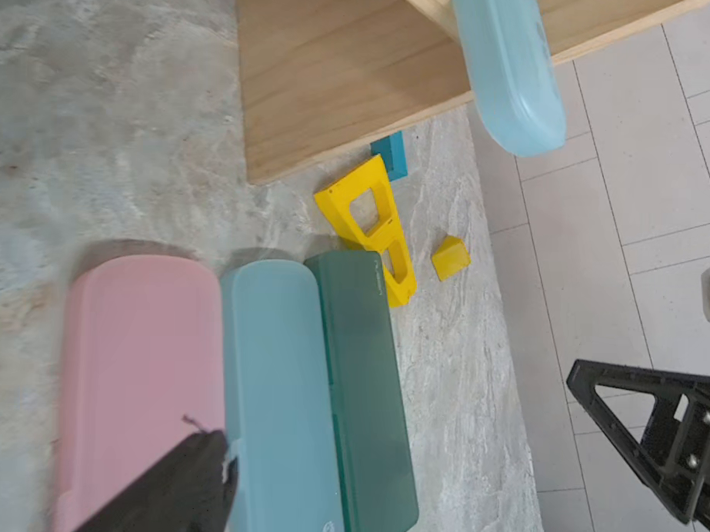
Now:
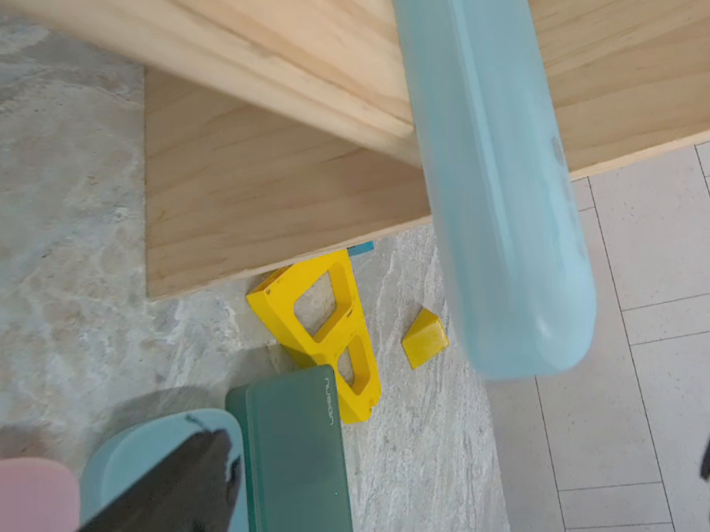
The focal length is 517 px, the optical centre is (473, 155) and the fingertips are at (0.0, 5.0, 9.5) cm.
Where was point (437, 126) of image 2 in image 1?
out of view
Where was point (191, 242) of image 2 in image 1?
[280, 138]
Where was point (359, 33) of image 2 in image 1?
out of view
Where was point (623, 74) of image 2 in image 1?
out of view
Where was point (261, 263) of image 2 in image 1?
[335, 145]
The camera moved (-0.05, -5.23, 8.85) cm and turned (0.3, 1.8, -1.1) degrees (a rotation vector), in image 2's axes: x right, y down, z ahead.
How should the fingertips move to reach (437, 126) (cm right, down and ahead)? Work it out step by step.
Match in image 1: out of view, so can't triangulate
Depth by eye ≈ 11.9 cm
Right of the camera = (x − centre x) × depth ÷ focal length = (437 − 473) × 11.9 ÷ 517 = -0.8 cm
Down from the camera = (y − centre y) × depth ÷ focal length = (126 − 155) × 11.9 ÷ 517 = -0.7 cm
From the fingertips = (right, down, depth) − fingertips = (-0.8, -0.7, 11.9) − (0.0, 5.0, 9.5) = (-0.8, -5.7, 2.4) cm
Between the fingers? no
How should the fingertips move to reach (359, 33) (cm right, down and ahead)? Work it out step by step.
Match in image 1: out of view, so can't triangulate
Depth by eye ≈ 11.1 cm
Right of the camera = (x − centre x) × depth ÷ focal length = (359 − 473) × 11.1 ÷ 517 = -2.4 cm
Down from the camera = (y − centre y) × depth ÷ focal length = (33 − 155) × 11.1 ÷ 517 = -2.6 cm
From the fingertips = (right, down, depth) − fingertips = (-2.4, -2.6, 11.1) − (0.0, 5.0, 9.5) = (-2.4, -7.6, 1.6) cm
Between the fingers? no
